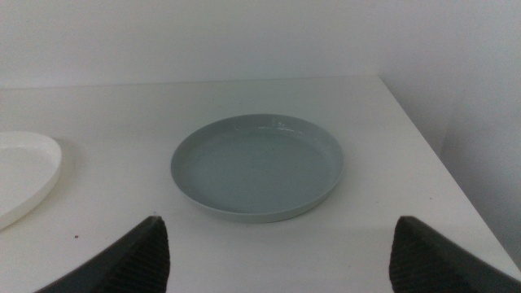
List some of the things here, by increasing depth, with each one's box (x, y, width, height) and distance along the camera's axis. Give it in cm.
1. gray round plate: [171, 115, 173, 108]; 40.1 cm
2. white plate: [0, 132, 62, 98]; 42.8 cm

